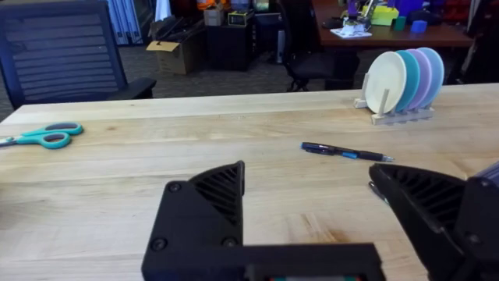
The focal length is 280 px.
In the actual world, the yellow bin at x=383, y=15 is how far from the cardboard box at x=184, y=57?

68.6 in

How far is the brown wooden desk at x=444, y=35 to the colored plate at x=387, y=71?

39.5 in

